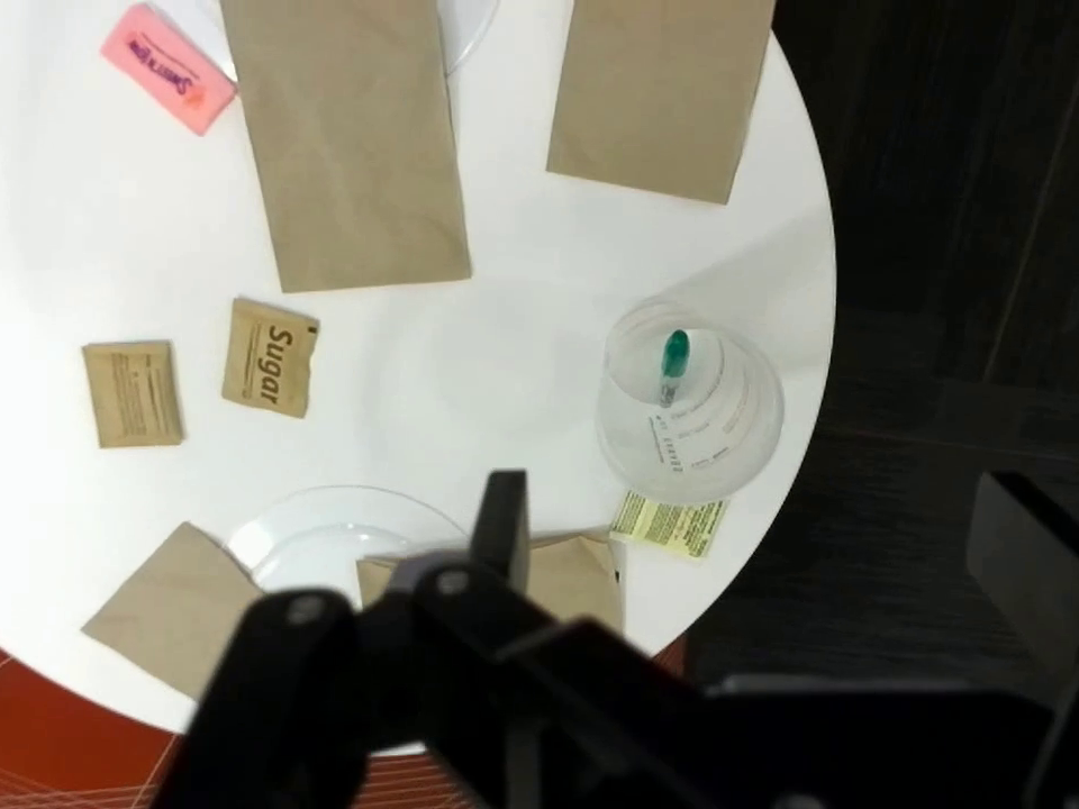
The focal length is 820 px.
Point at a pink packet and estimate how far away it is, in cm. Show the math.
Position in the image: (170, 67)
Opposite edges: (149, 91), (191, 42)
Apparent size = sqrt((191 - 149)^2 + (91 - 42)^2) = 65 px
Actual size ≈ 3.4 cm
Depth = focal length * actual size / apparent size = 820 * 3.4 / 65 = 42.9 cm
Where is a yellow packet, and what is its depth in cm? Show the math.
Position in the image: (670, 524)
Opposite edges: (614, 521), (715, 530)
Apparent size = sqrt((715 - 614)^2 + (530 - 521)^2) = 101 px
Actual size ≈ 6.7 cm
Depth = focal length * actual size / apparent size = 820 * 6.7 / 101 = 54.4 cm
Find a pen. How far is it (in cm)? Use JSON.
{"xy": [673, 354], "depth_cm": 38.5}
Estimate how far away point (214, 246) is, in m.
0.46
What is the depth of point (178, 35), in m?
0.42
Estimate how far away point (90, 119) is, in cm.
43.2
